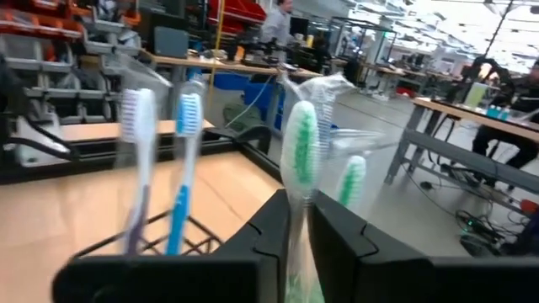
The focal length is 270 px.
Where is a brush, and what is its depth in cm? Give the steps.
Position in the image: (139, 110)
Edges: (138, 90), (138, 240)
Apparent span = 240 − 90 = 150 px
Real span ≈ 8.6 cm
Distance from the camera = focal length × real span / apparent span = 270 × 8.6 / 150 = 15.5 cm
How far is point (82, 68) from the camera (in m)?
1.706
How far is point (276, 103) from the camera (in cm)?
307.4
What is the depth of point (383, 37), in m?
5.286
